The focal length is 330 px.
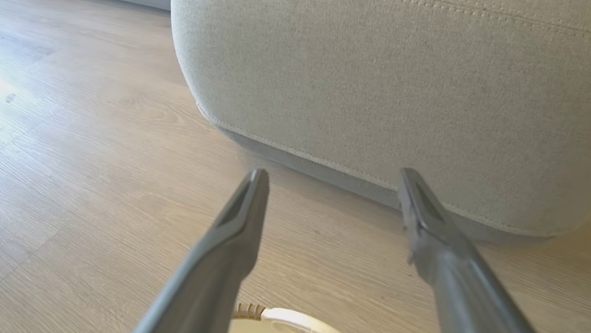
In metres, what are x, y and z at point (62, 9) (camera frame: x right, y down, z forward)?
(-0.812, -0.548, 1.199)

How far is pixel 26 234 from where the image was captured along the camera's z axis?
22.37 inches

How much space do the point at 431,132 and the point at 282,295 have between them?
0.939ft

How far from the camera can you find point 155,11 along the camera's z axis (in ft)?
3.705

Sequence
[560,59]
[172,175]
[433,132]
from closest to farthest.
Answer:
[560,59], [433,132], [172,175]

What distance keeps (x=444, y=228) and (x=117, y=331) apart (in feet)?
1.612

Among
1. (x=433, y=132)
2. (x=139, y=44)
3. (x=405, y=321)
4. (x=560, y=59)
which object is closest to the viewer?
(x=560, y=59)

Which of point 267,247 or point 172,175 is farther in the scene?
point 172,175

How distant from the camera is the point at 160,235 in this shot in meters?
0.542

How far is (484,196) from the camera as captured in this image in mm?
333

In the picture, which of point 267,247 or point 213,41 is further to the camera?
point 267,247

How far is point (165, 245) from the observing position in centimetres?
52.7

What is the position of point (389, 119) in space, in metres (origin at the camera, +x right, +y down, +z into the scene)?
(0.098, -0.049, 0.337)

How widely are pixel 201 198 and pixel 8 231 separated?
0.988ft

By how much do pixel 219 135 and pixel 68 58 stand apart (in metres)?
0.580

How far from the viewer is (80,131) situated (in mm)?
732

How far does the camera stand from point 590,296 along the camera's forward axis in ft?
1.293

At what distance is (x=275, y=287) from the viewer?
46.2 centimetres

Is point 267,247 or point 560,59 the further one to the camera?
point 267,247

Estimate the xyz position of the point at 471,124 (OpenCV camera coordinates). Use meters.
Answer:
(0.162, -0.039, 0.287)

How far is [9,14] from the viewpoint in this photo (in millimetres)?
1207

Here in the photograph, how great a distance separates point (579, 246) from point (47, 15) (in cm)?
158.9

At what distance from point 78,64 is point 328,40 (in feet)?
2.818
